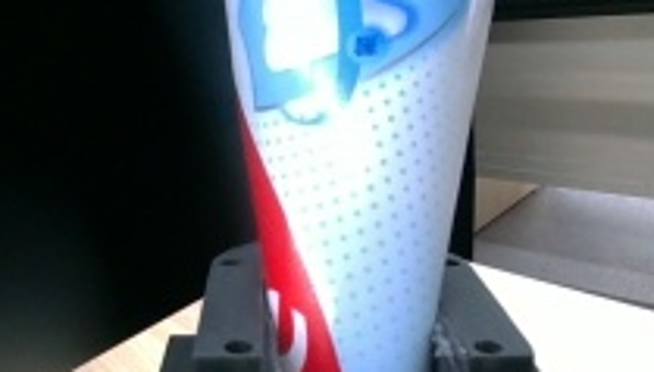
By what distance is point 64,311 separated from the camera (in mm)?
1157

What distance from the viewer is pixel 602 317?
0.452m

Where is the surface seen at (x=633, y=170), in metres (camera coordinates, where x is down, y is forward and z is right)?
(-0.029, 1.495, 0.643)

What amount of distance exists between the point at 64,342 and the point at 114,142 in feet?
1.213

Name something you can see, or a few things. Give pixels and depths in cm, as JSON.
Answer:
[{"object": "tube", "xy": [348, 273], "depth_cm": 8.1}]

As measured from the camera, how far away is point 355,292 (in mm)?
81

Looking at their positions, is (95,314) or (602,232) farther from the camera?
(602,232)

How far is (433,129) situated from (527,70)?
1.585m

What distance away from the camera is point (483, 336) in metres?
0.080

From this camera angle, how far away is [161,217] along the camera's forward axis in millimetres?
1271

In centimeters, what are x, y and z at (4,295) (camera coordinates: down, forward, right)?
(18.1, 108.2, -53.7)

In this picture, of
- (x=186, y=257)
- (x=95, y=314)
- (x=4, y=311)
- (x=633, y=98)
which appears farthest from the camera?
(x=633, y=98)

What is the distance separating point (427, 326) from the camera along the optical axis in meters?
0.084

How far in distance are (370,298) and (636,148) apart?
1.534 m

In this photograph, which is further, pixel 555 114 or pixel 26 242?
pixel 555 114

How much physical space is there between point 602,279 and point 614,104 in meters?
0.412

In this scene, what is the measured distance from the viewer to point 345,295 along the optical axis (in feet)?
0.266

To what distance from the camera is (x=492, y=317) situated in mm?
85
